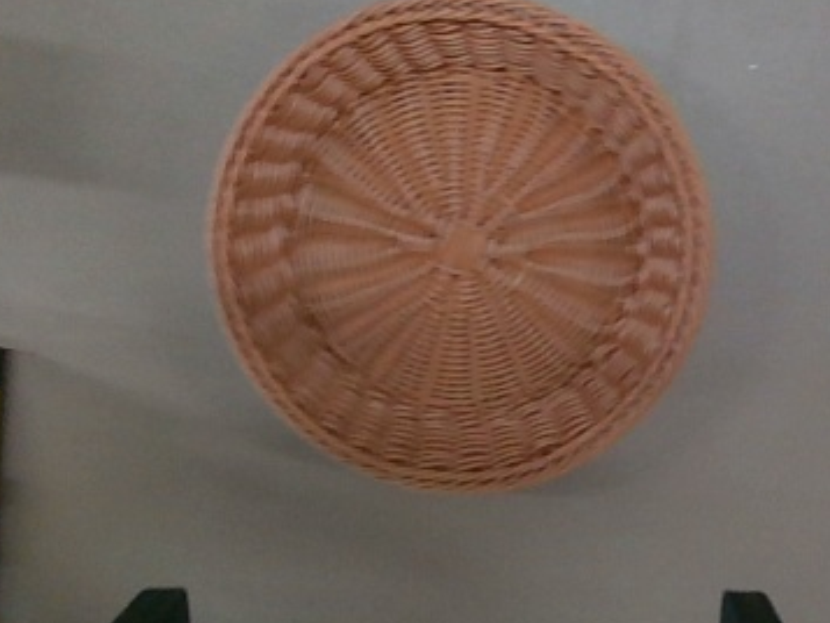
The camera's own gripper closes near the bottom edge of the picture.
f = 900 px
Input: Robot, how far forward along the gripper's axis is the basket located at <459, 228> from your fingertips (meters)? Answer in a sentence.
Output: The approach depth from the fingertips to the basket located at <459, 228> is about 0.413 meters.
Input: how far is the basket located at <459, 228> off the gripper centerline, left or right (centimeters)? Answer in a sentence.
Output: The off-center distance of the basket located at <459, 228> from the gripper centerline is 2.9 centimeters left.
